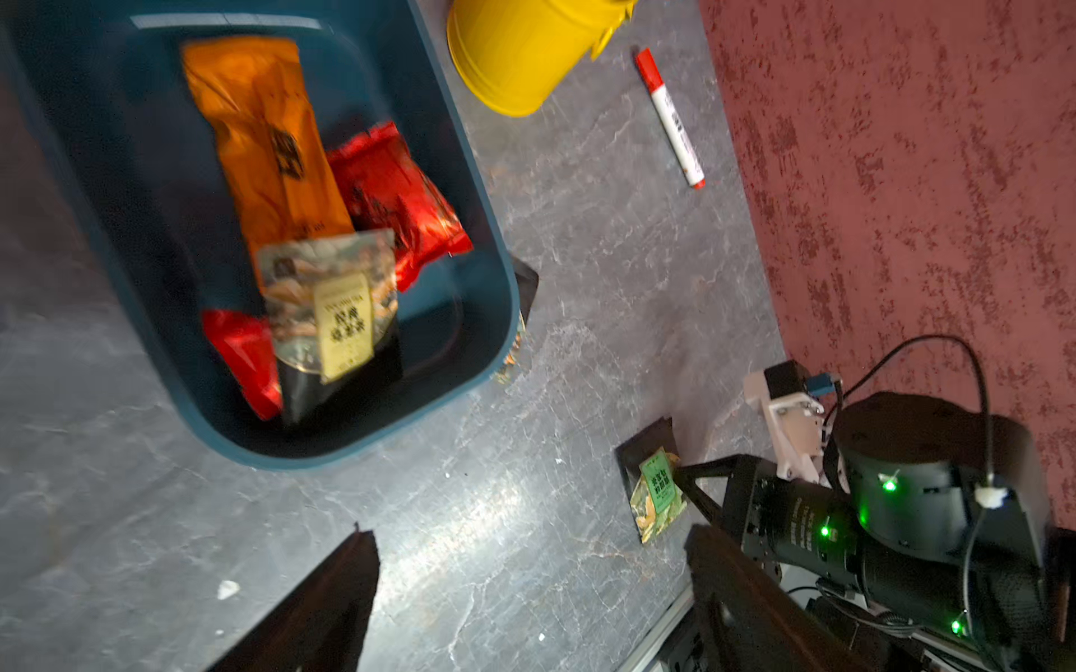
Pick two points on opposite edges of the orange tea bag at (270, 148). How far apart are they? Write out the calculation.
Actual span ≈ 5.2 cm
Edge pixels: (222, 165), (318, 133)
Span in the image = √((318 - 222)² + (165 - 133)²) = 101 px
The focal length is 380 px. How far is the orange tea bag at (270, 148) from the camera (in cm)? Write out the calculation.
Depth = focal length · actual span / span in the image = 380 · 5.2 / 101 = 19.6 cm
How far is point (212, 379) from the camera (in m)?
0.181
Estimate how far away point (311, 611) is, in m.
0.069
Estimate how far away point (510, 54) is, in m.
0.256
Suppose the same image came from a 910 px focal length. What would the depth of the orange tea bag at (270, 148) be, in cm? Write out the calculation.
Depth = focal length · actual span / span in the image = 910 · 5.2 / 101 = 46.9 cm
